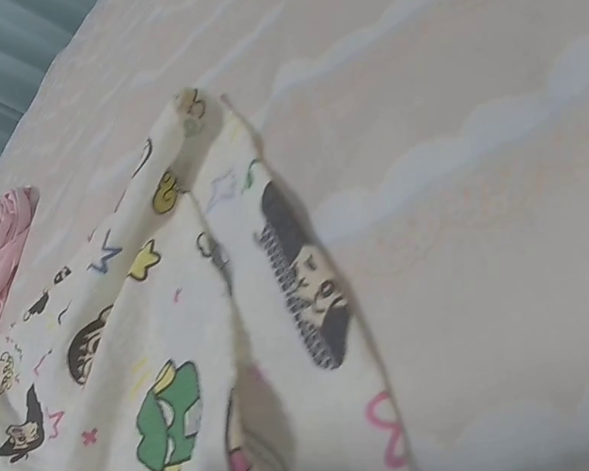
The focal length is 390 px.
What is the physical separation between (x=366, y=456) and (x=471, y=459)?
0.086 feet

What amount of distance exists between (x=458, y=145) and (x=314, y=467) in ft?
0.325

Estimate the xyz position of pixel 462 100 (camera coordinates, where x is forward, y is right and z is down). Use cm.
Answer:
(12.3, 5.3, -4.2)

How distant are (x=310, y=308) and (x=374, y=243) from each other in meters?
0.027

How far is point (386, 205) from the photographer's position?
0.406 feet

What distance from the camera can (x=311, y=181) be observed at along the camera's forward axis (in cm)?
14.6

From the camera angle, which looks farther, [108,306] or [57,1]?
[57,1]

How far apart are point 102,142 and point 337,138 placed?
0.258 metres

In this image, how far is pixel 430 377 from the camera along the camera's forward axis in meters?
0.094

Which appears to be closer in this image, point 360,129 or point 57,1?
point 360,129

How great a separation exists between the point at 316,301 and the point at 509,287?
0.053 metres

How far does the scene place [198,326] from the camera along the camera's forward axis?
0.145 meters

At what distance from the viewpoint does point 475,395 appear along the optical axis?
0.086 m

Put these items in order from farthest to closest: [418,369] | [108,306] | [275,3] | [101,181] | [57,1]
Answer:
[57,1], [101,181], [275,3], [108,306], [418,369]

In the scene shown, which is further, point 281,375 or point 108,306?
point 108,306

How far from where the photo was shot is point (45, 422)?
193 millimetres

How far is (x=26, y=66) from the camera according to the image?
122.0cm

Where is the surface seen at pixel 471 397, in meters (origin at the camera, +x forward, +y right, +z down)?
(0.087, 0.043, 0.035)

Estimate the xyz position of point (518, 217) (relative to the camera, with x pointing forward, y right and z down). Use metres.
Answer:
(0.099, 0.057, -0.006)

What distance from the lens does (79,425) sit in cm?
15.1

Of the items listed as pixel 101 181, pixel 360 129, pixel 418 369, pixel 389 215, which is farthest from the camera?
pixel 101 181

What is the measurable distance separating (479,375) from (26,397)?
0.297 m

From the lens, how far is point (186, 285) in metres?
0.160
